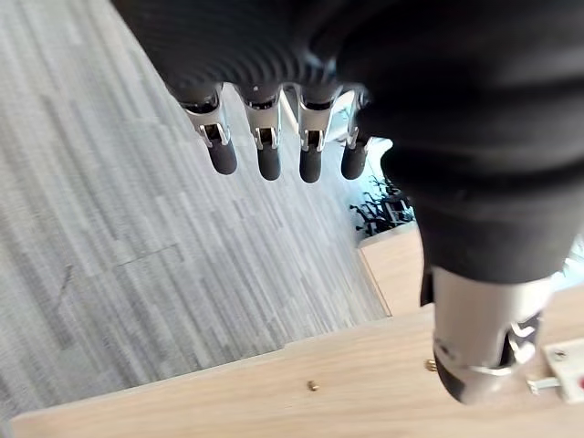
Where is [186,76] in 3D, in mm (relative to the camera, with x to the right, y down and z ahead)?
(-30, -40, 73)

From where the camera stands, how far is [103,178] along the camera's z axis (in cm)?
82.9

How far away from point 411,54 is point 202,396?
11.35 inches

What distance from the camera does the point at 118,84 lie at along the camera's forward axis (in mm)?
1006

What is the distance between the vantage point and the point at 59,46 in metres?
0.853

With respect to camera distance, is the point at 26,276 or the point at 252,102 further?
the point at 26,276

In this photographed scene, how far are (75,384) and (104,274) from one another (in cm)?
25.7

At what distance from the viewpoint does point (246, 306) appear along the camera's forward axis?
1200mm

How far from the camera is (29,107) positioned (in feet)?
2.354

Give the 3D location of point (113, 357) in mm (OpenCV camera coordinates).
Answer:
(-456, 319, 674)

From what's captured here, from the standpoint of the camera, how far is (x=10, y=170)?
2.069 feet

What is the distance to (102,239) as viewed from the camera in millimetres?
758

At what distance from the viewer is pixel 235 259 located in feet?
4.106

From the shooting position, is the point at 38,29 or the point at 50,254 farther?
the point at 38,29

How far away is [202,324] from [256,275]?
428 mm

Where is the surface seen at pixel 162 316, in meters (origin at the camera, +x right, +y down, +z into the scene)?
(-0.413, 0.269, 0.830)

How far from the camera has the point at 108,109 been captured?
3.056 feet

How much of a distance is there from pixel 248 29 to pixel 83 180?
937mm

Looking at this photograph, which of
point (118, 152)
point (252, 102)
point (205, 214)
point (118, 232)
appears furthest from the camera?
point (205, 214)

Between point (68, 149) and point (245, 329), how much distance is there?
0.845 meters

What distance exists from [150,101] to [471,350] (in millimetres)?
1353

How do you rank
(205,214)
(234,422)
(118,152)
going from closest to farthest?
(234,422) → (118,152) → (205,214)

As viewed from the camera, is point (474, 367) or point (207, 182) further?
point (207, 182)
